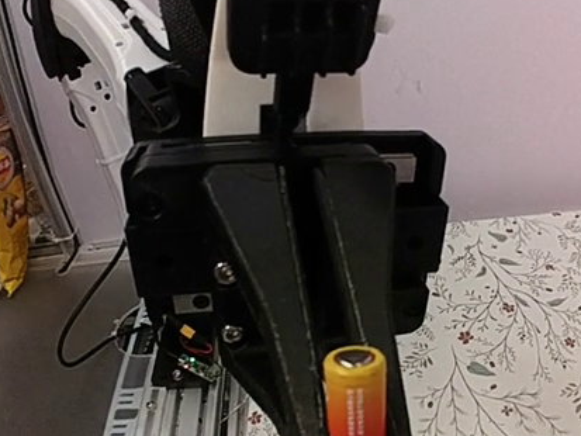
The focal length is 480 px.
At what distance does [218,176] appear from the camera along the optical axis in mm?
120

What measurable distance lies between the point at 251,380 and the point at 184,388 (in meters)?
0.428

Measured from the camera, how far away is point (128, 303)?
0.645m

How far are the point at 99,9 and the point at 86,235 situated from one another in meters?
0.532

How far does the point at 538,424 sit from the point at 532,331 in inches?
5.11

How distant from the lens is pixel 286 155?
131 millimetres

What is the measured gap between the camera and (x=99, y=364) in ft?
1.814

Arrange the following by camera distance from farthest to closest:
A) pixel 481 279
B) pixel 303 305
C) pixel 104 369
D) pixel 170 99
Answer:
pixel 481 279
pixel 104 369
pixel 170 99
pixel 303 305

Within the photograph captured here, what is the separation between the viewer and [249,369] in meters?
0.124

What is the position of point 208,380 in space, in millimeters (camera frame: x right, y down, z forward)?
(-93, 178, 506)

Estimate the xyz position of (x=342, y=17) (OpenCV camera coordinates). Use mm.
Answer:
(11, -46, 104)

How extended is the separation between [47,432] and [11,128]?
17.95 inches

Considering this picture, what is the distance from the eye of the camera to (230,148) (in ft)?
0.438

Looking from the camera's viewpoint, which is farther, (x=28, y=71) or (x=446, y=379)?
(x=28, y=71)

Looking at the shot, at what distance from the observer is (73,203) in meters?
0.742

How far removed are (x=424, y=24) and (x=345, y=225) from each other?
580mm

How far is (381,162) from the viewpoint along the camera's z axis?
5.00 inches

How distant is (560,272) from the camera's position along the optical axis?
57.2cm

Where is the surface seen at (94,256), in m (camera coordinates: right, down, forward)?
(-0.325, 0.061, 0.752)

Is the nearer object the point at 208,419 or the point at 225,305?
the point at 225,305

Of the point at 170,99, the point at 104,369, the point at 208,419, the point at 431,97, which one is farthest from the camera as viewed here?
the point at 431,97

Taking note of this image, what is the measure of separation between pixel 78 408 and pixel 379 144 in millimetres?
507

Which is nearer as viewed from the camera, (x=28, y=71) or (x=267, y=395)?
(x=267, y=395)
